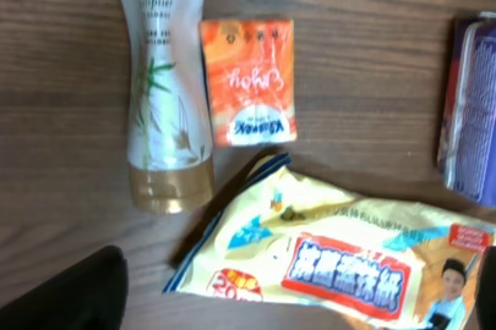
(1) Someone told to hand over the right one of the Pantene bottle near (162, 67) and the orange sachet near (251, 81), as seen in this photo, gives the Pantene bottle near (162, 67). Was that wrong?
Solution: Yes
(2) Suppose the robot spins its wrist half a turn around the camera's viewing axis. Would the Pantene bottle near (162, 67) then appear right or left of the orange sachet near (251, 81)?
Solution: Right
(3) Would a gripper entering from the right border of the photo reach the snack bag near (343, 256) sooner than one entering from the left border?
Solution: Yes
